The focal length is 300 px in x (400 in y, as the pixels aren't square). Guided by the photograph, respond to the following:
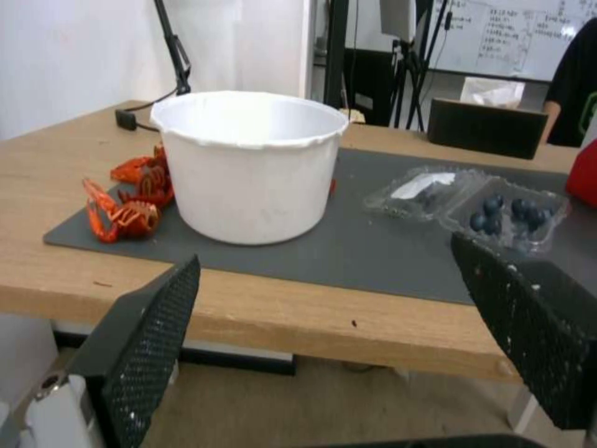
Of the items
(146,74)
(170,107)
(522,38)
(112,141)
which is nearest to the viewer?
(170,107)

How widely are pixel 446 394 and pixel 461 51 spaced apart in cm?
219.7

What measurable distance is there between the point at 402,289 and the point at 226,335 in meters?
0.162

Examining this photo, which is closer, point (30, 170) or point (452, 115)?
point (30, 170)

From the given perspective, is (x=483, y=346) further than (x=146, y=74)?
No

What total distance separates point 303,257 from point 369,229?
0.100m

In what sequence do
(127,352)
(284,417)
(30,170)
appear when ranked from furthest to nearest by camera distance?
(284,417) > (30,170) > (127,352)

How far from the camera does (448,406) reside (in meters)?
1.112

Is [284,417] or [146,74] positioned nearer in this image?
[146,74]

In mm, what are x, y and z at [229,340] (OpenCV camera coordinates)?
(-56, 70, 247)

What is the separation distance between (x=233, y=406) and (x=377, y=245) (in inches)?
35.24

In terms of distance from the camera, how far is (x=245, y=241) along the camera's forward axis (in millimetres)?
313

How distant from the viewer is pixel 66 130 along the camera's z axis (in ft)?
1.926

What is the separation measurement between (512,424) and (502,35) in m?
2.280

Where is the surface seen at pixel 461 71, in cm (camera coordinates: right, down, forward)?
(140.1, -98.9, 255.6)

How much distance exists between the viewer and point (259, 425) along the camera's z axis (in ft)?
3.288

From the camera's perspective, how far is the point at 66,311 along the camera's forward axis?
248mm

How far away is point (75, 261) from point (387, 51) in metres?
2.700

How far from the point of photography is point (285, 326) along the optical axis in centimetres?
23.9

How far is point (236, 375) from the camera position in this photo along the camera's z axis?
1135 millimetres

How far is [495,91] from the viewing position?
28.12 inches

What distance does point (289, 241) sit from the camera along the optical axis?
33.3 centimetres

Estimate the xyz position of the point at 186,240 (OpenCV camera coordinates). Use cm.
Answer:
(-11.7, 1.1, 31.7)
